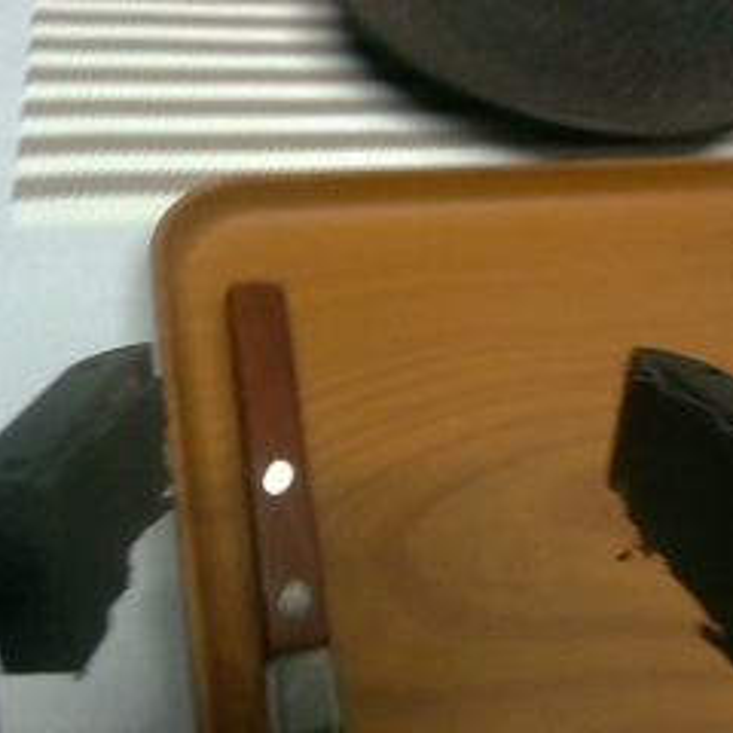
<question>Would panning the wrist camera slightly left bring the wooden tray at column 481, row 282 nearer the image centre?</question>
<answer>no</answer>
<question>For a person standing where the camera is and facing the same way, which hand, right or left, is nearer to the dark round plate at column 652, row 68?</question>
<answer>right</answer>
